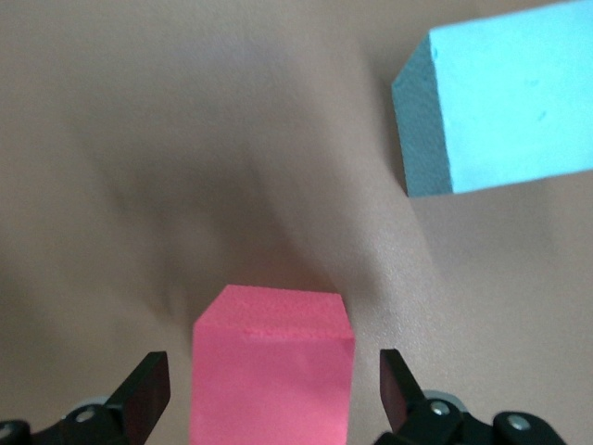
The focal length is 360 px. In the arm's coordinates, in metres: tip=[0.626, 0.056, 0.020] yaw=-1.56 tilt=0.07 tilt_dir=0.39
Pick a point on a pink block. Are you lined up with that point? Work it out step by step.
Pink block: at (274, 348)
Going straight down, the gripper lands at: (274, 354)
Error right in the image ≈ 0.002 m
Error up in the image ≈ 0.016 m
Image right, in the arm's axes = (cos(yaw), sin(yaw)) = (cos(-1.56), sin(-1.56)) = (0.011, -1.000)
Image up, in the arm's axes = (-sin(yaw), cos(yaw)) = (1.000, 0.011)
Move = error right × image right + error up × image up = 0.002 × (0.011, -1.000) + 0.016 × (1.000, 0.011) = (0.016, -0.002) m
Target = tip + move = (0.626, 0.056) + (0.016, -0.002) = (0.642, 0.054) m
Distance to move = √(0.016² + (-0.002)²) = 0.016 m
Lined up (within 0.02 m)? 0.016 < 0.02, so yes
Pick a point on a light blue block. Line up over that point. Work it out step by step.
Light blue block: at (493, 93)
Going straight down, the gripper lands at: (274, 354)
Error right in the image ≈ 0.081 m
Error up in the image ≈ 0.106 m
Image right, in the arm's axes = (cos(yaw), sin(yaw)) = (cos(-1.56), sin(-1.56)) = (0.011, -1.000)
Image up, in the arm's axes = (-sin(yaw), cos(yaw)) = (1.000, 0.011)
Move = error right × image right + error up × image up = 0.081 × (0.011, -1.000) + 0.106 × (1.000, 0.011) = (0.107, -0.080) m
Target = tip + move = (0.626, 0.056) + (0.107, -0.080) = (0.733, -0.024) m
Distance to move = √(0.107² + (-0.080)²) = 0.134 m
Lined up before moving (within 0.02 m)? 0.134 ≥ 0.02, so no
